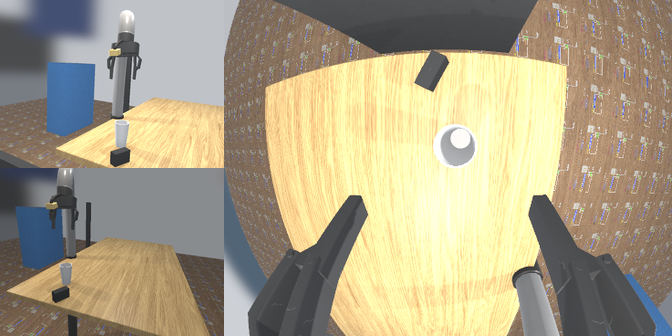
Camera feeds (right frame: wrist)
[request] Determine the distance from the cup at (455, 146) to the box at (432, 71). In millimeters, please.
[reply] About 157 millimetres.
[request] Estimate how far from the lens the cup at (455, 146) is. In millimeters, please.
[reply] About 397 millimetres.
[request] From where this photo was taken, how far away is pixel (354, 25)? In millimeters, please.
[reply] About 709 millimetres.
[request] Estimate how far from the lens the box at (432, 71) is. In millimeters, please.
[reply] About 322 millimetres.
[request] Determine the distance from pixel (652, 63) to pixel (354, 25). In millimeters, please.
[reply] About 2301 millimetres.
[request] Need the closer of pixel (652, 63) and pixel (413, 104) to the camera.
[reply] Pixel (413, 104).
